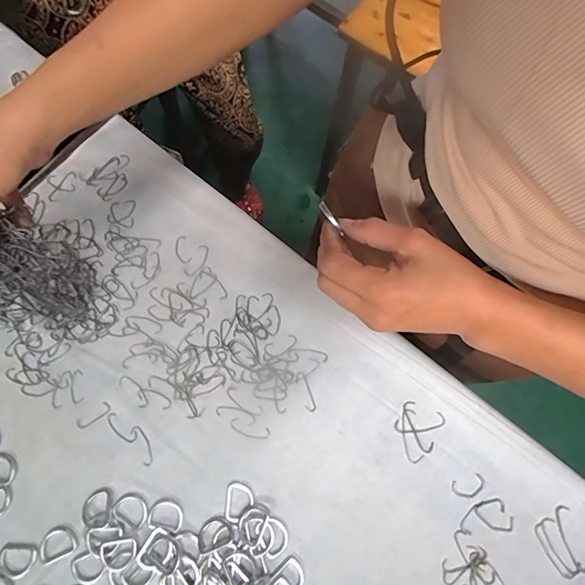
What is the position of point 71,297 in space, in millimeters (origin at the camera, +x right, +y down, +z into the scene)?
(-239, 6, 441)

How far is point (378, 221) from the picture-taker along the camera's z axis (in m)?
0.280

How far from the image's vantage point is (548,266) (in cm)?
25.8

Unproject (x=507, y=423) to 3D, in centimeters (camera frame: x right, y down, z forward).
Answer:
(21.3, 12.9, 40.3)

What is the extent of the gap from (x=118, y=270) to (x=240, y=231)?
14.1 centimetres

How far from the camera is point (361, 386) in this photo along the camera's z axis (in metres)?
0.418

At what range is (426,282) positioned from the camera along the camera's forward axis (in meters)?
0.250

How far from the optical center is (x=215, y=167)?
1.350m

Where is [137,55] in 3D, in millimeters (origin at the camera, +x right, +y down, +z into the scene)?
(-106, -161, 279)

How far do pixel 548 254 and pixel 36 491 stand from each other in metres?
0.473

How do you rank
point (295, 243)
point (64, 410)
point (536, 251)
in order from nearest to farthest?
point (536, 251) → point (64, 410) → point (295, 243)

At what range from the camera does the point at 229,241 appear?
1.513 feet

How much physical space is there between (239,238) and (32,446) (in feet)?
0.966

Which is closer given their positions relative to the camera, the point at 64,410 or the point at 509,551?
the point at 509,551

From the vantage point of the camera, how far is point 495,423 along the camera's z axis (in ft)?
1.315

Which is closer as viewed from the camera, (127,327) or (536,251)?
(536,251)

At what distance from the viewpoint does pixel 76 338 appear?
431 mm

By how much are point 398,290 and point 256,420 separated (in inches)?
9.01

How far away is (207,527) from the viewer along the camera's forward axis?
0.380 m

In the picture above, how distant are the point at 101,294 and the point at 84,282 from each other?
0.023 meters

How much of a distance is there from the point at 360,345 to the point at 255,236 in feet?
0.548

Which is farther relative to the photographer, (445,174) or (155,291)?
(155,291)

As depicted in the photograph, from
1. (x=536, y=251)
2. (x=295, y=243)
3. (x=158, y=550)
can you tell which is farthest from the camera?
(x=295, y=243)
